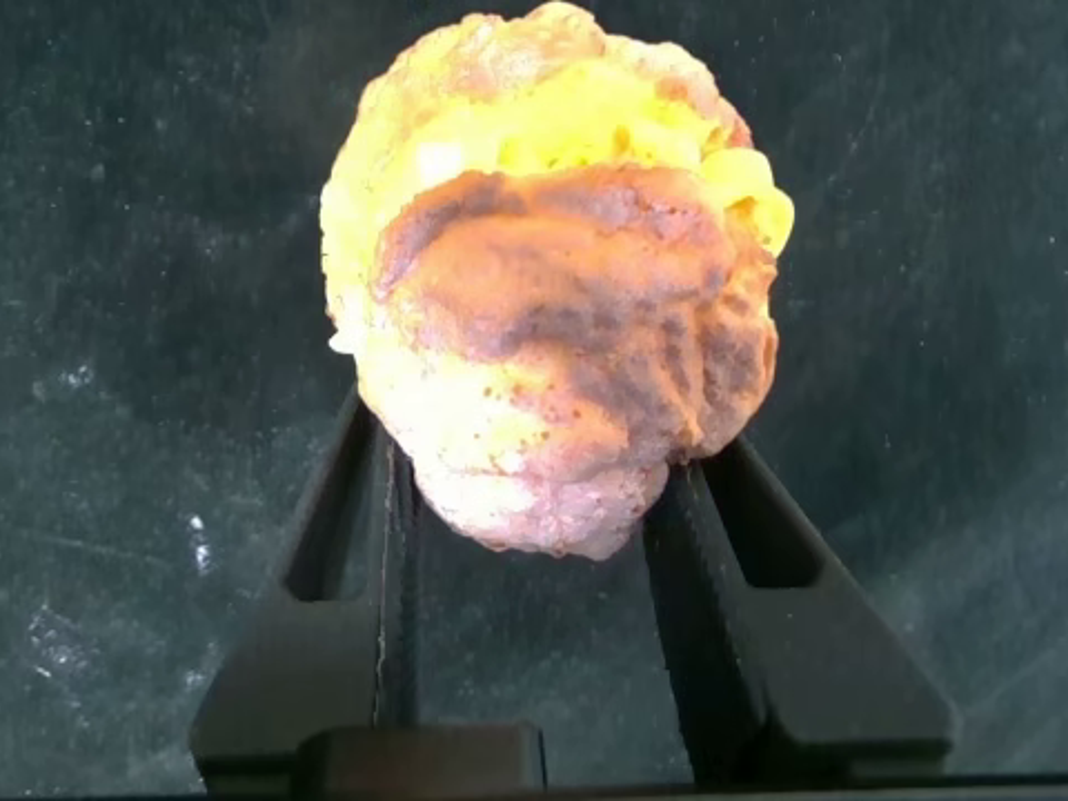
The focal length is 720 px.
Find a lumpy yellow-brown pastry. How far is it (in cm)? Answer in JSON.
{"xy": [555, 208], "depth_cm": 7.4}
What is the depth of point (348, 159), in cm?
9.5
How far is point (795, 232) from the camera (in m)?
0.15
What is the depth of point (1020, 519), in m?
0.20
